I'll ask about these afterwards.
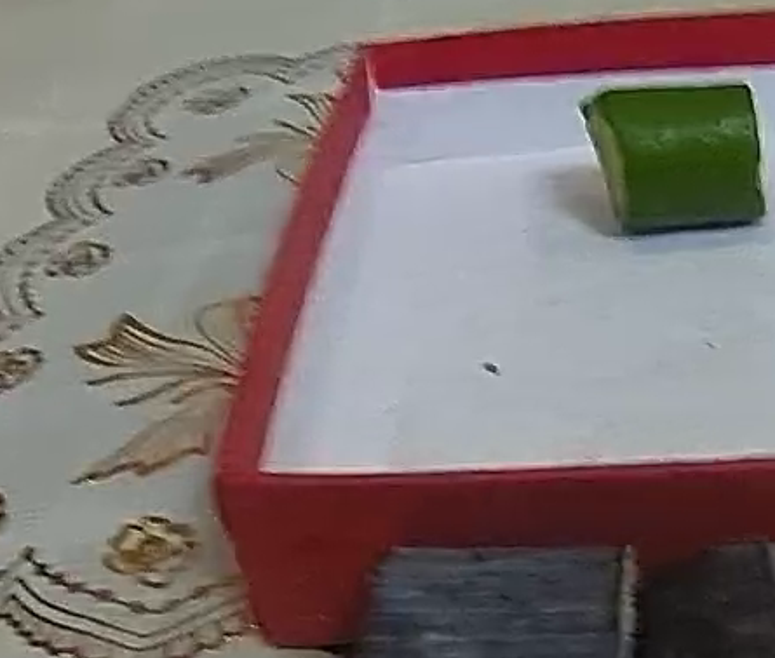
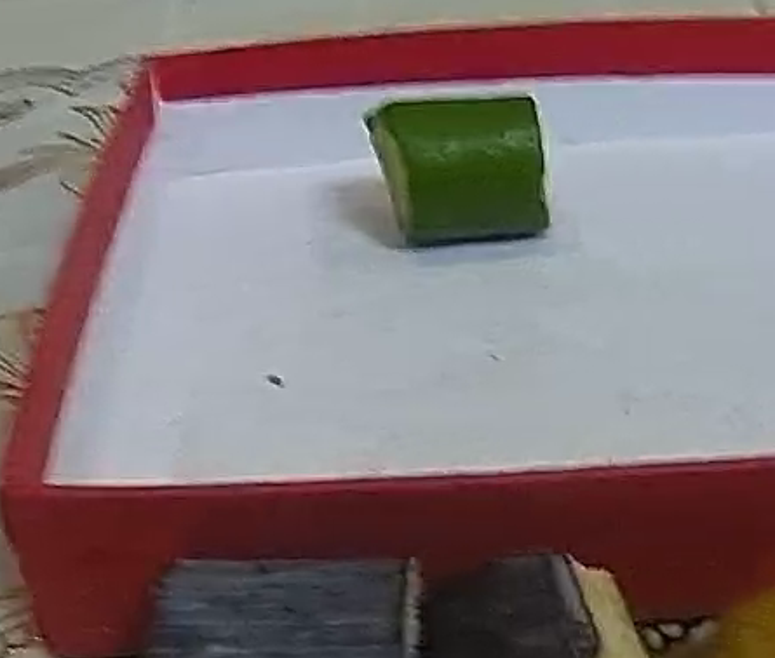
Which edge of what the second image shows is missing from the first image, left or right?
right
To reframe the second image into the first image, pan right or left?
left
